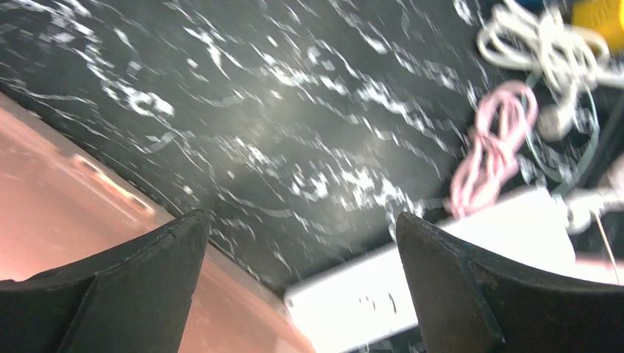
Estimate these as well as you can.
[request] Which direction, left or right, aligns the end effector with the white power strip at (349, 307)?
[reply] Right
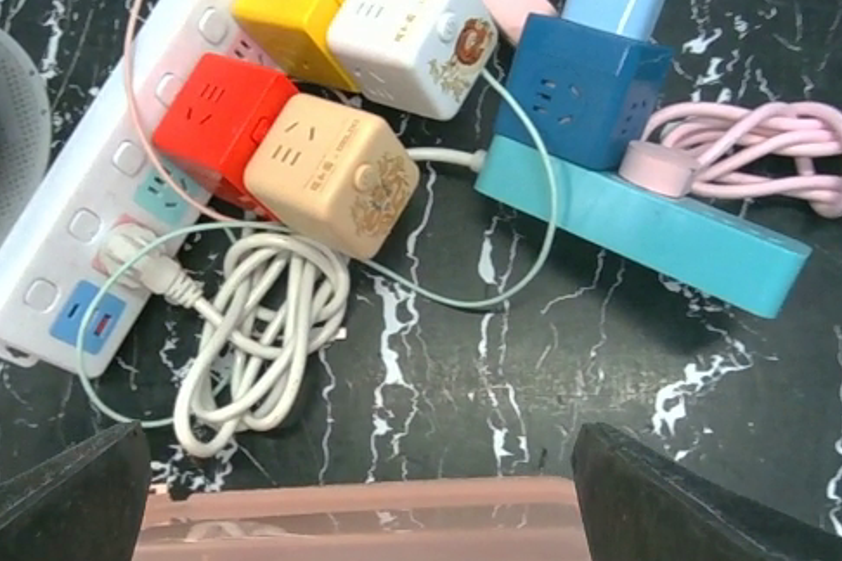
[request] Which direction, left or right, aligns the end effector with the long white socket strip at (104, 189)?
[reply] Left
